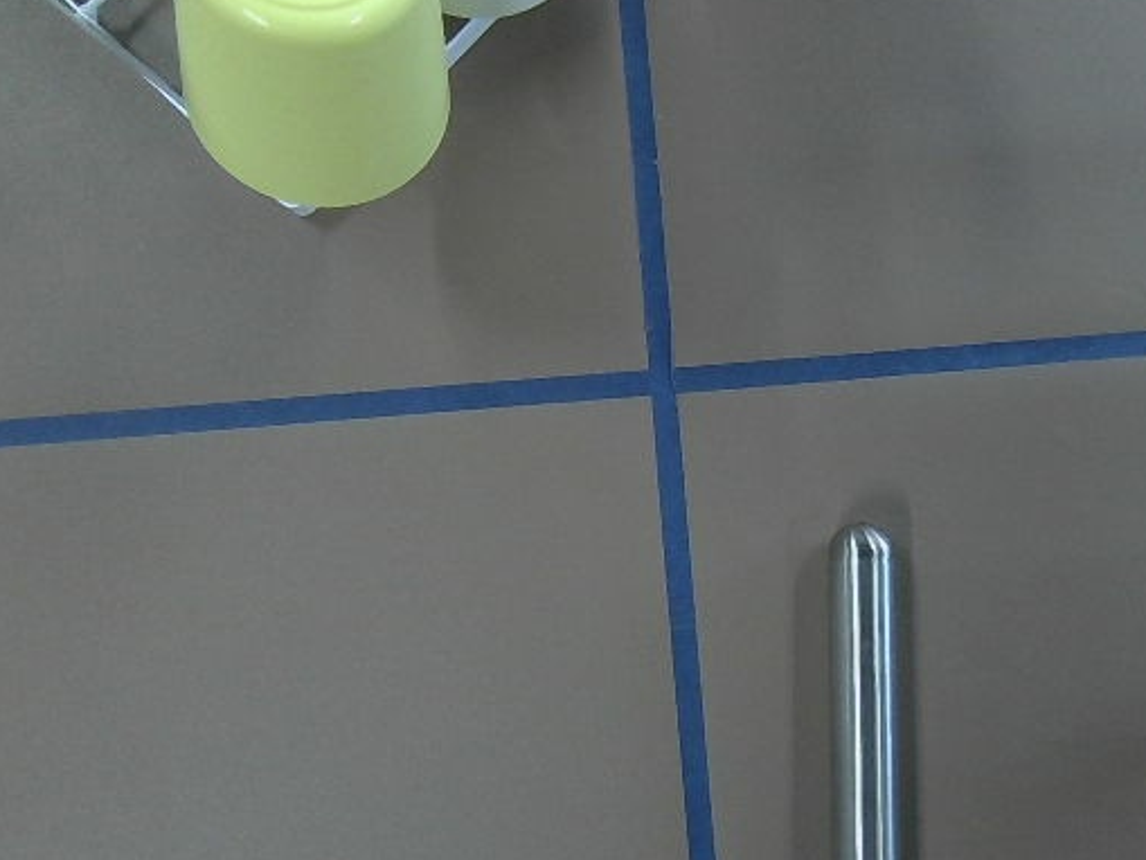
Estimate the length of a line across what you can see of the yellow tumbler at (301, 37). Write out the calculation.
Physical size ≈ 6.5 cm
Opposite edges: (178, 47), (443, 27)
Size in the image = √((443 − 178)² + (47 − 27)²) = 266 px
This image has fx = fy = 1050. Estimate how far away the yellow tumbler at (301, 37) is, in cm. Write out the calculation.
Depth = focal length × physical size / size in the image = 1050 × 6.5 / 266 = 25.7 cm
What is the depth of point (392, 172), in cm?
30.1
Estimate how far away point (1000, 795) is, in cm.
39.9
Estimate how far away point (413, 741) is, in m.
0.387
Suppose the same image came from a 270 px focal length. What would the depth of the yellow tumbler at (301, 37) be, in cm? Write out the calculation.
Depth = focal length × physical size / size in the image = 270 × 6.5 / 266 = 6.6 cm
